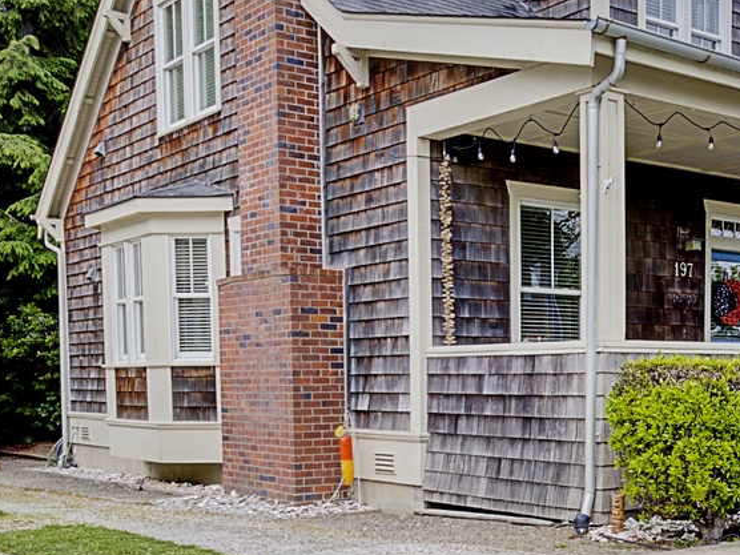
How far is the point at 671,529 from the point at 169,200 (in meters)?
6.51

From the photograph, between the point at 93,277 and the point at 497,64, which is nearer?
the point at 497,64

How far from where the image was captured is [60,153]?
1528 centimetres

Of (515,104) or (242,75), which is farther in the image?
(242,75)

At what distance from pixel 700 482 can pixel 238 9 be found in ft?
22.2

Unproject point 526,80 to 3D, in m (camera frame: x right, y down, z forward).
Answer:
(1.23, -1.55, 7.97)

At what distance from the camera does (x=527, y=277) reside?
33.7ft

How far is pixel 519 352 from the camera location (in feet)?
27.0

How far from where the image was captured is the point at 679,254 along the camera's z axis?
11.9 metres

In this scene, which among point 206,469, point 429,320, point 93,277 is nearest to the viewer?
point 429,320

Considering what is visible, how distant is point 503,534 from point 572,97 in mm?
3404

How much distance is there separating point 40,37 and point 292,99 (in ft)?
48.3

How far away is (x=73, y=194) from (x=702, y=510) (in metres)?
11.0

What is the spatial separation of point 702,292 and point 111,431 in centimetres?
754

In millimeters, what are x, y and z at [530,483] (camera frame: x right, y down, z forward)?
(1275, 1626, 8198)

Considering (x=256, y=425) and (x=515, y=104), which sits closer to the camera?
(x=515, y=104)

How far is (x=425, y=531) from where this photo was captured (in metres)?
8.34

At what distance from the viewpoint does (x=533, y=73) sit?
7890 mm

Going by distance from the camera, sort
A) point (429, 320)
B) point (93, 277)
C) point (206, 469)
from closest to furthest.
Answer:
point (429, 320), point (206, 469), point (93, 277)

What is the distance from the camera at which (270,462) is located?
1018cm

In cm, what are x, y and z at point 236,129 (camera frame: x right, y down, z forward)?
(-144, -161, 1128)

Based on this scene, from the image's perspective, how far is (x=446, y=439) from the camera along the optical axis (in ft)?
30.1

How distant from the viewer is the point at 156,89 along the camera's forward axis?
13.2 meters
